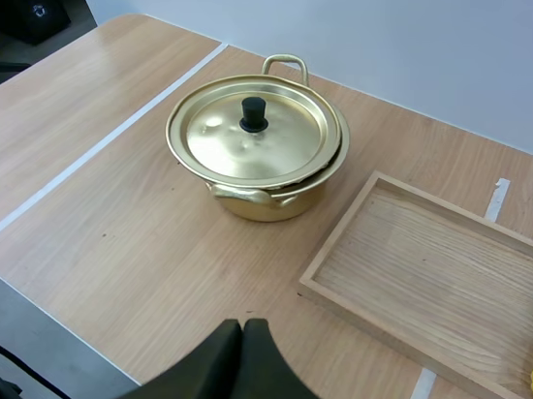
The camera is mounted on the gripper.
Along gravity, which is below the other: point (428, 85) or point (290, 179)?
point (428, 85)
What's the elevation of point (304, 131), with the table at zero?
~74 millimetres
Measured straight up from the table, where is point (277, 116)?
~76 millimetres
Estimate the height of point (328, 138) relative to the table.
~71 millimetres
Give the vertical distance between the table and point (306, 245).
~0 millimetres
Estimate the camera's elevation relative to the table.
~329 millimetres
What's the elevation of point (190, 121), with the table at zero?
~72 millimetres
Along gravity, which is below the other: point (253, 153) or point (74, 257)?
point (74, 257)
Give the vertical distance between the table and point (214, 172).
~74 millimetres
